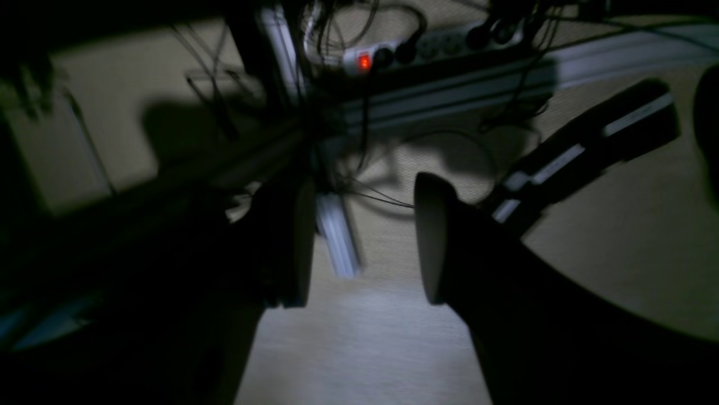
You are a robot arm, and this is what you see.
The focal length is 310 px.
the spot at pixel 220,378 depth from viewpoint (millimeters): 71
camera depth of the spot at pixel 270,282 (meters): 0.089
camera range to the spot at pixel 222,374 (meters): 0.072
